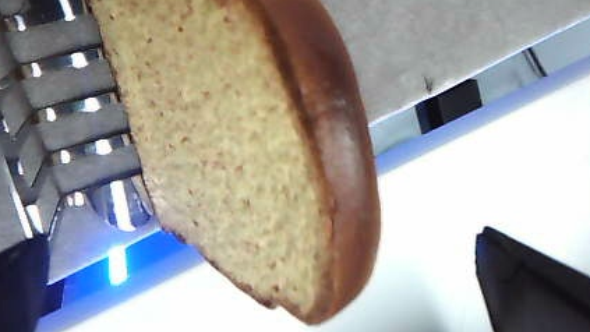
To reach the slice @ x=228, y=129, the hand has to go left.
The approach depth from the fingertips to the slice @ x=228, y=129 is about 2 in.
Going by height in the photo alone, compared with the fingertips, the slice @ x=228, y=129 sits higher.
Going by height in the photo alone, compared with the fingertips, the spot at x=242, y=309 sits lower.
